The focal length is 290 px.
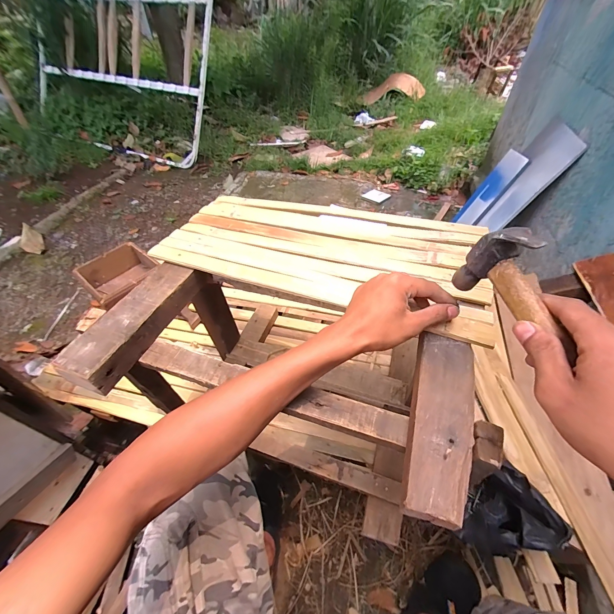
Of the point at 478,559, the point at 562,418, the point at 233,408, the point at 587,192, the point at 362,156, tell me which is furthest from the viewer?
the point at 362,156

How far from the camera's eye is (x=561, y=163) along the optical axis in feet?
3.29

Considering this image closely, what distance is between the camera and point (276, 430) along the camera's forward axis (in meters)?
0.64

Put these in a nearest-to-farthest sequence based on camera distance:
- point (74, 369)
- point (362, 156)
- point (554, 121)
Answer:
point (74, 369) < point (554, 121) < point (362, 156)

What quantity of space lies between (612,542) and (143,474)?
2.186 ft

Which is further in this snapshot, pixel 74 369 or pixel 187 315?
pixel 187 315

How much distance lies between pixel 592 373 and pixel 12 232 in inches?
117.15

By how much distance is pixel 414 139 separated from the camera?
231.9 cm

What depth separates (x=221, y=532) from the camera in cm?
42.0

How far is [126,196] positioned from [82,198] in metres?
0.28

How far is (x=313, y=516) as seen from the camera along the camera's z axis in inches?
31.38

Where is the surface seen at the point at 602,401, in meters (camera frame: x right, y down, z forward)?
(0.173, 0.055, 0.169)

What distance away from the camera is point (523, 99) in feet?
4.60

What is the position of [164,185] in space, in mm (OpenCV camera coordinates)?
(-1149, -981, 2320)

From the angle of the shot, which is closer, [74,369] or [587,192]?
[74,369]

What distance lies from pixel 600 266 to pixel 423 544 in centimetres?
83.6

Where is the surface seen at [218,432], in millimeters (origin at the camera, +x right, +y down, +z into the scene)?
(-83, 117, 268)

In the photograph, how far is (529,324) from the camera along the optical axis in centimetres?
22.7

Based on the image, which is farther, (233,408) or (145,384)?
(145,384)

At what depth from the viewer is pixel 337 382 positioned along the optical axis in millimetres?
638

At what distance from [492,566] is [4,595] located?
3.189ft

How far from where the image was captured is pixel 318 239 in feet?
1.56

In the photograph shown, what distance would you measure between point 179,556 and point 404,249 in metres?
0.53
